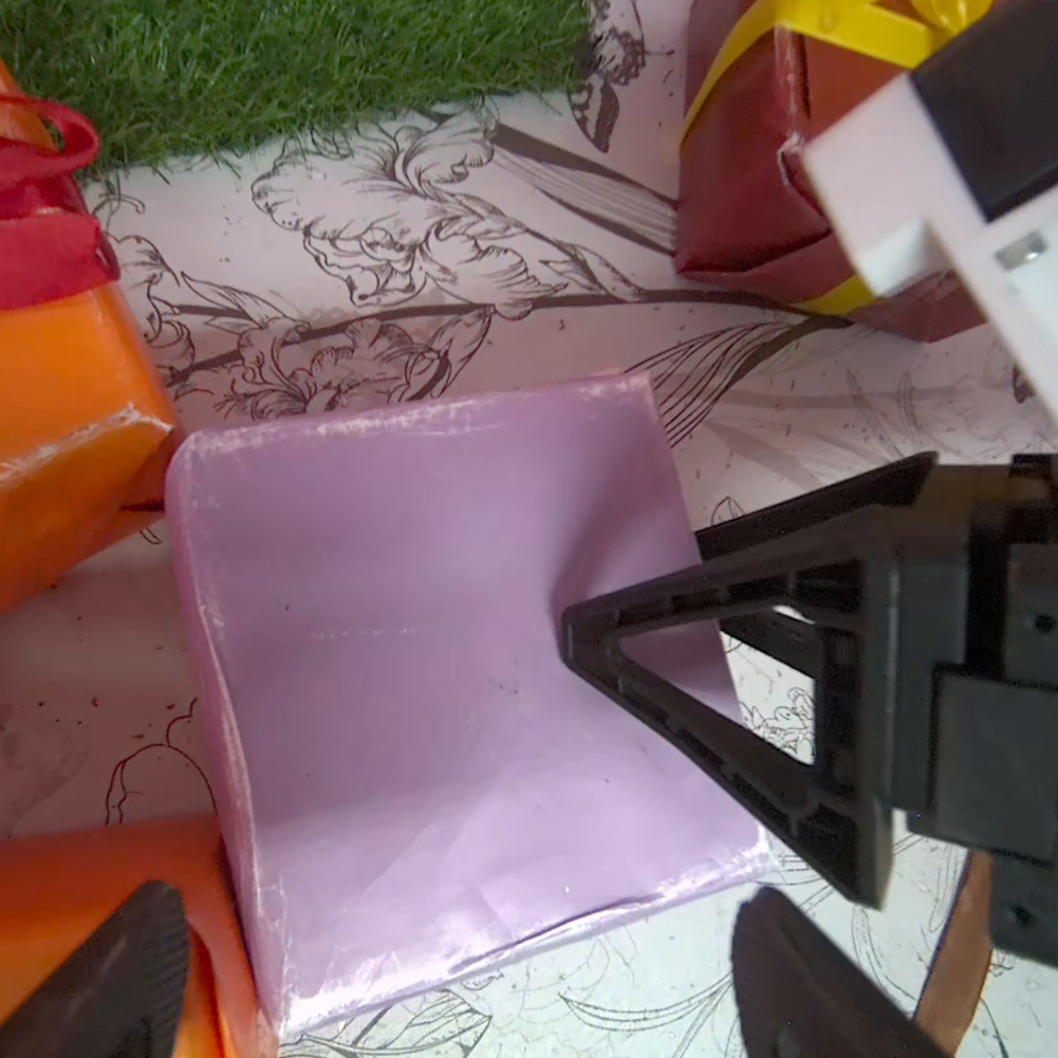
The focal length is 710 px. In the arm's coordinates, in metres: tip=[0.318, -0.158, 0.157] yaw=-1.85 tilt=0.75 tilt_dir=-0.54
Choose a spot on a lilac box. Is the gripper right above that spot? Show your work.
Lilac box: pixel (460, 815)
Going straight down, the gripper lands at: (393, 838)
Offset right in the picture ≈ 0.016 m
Offset up in the picture ≈ 0.003 m
Picture right, in the arm's axes = (cos(yaw), sin(yaw)) = (cos(-1.85), sin(-1.85)) = (-0.276, -0.961)
Picture up, in the arm's axes = (-sin(yaw), cos(yaw)) = (0.961, -0.276)
Move = offset right × picture right + offset up × picture up = 0.016 × (-0.276, -0.961) + 0.003 × (0.961, -0.276) = (-0.002, -0.016) m
Target = tip + move = (0.318, -0.158) + (-0.002, -0.016) = (0.316, -0.174) m
Distance to move = √((-0.002)² + (-0.016)²) = 0.016 m
Lined up (within 0.02 m)? 0.016 < 0.02, so yes
